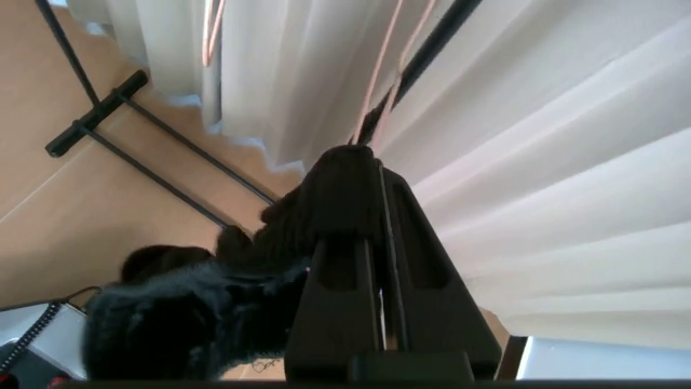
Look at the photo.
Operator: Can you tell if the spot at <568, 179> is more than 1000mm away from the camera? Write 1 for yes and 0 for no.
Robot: 0
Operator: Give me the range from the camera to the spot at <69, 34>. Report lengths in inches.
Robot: About 49.6in.
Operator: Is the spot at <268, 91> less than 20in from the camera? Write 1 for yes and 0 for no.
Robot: 0
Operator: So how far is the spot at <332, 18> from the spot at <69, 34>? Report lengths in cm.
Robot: Around 115.4cm, point to point.
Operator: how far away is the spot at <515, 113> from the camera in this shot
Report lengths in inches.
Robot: 24.3in from the camera.
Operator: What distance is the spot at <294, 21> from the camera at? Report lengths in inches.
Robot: Roughly 29.2in from the viewpoint.
